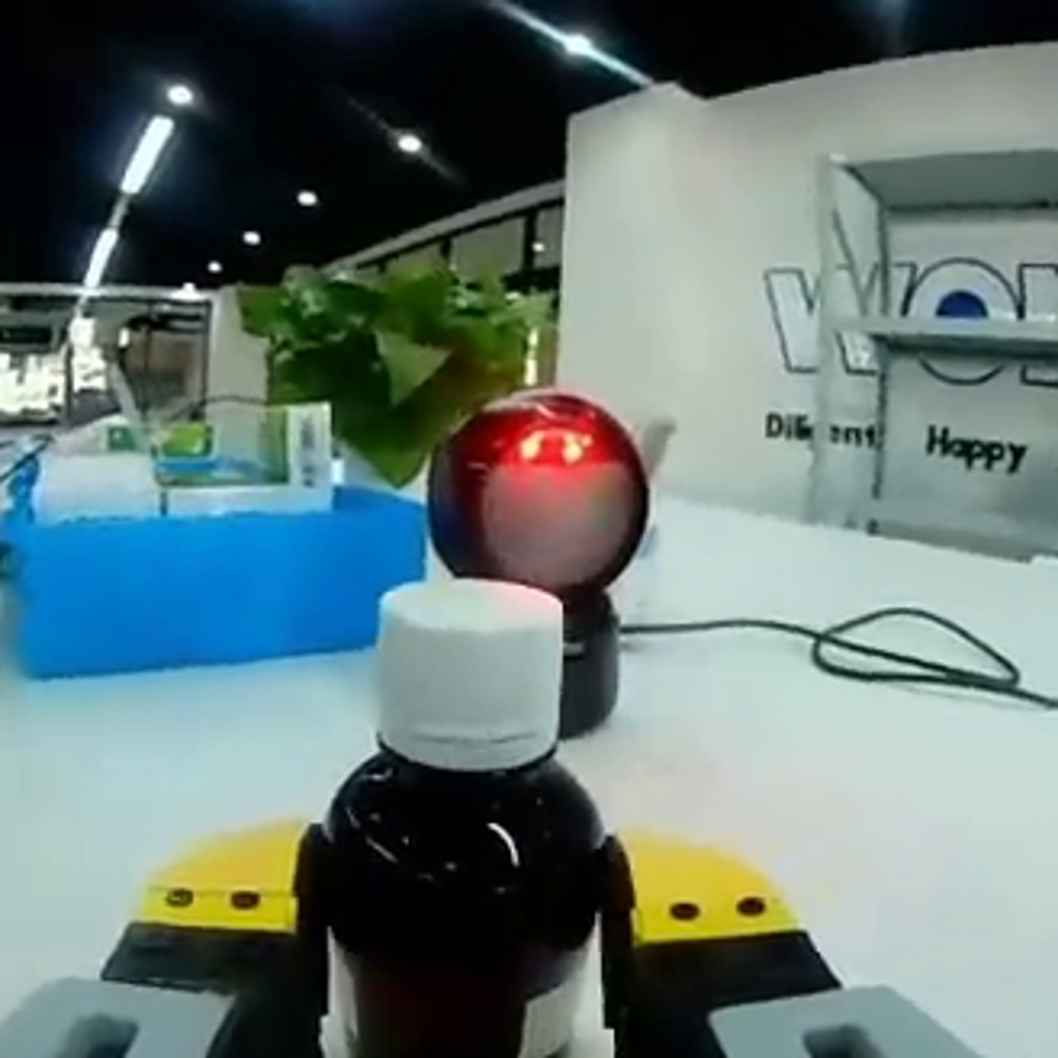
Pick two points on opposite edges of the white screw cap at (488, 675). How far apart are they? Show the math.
Actual span: about 2.6 cm
Edge pixels: (381, 675), (561, 675)
Span in pixels = 561 - 381 = 180 px
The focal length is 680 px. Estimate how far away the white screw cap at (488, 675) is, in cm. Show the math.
Depth = focal length * actual span / span in pixels = 680 * 2.6 / 180 = 9.8 cm
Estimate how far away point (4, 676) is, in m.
0.264
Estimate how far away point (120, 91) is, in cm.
296.8
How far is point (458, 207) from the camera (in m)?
4.688
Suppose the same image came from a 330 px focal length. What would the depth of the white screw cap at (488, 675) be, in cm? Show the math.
Depth = focal length * actual span / span in pixels = 330 * 2.6 / 180 = 4.8 cm
